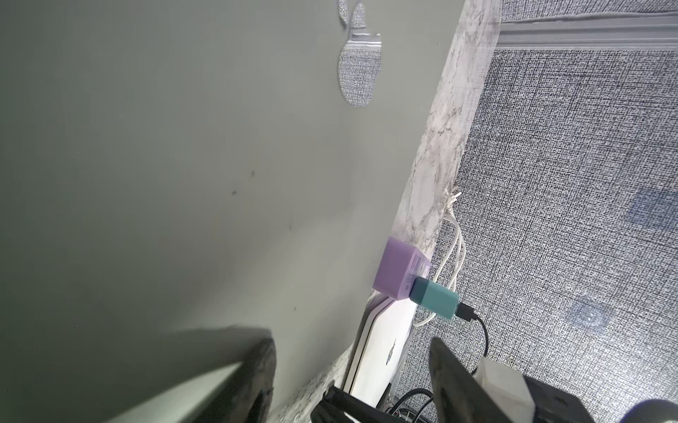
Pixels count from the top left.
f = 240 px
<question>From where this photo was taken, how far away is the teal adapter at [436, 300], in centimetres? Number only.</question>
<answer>24.5</answer>
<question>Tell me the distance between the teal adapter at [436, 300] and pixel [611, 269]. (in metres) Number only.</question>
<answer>0.517</answer>
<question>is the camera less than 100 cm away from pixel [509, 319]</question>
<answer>yes</answer>
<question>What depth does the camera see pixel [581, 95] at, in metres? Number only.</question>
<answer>0.471</answer>
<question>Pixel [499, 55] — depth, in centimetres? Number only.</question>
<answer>52.5</answer>
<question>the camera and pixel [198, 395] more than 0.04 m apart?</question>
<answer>yes</answer>
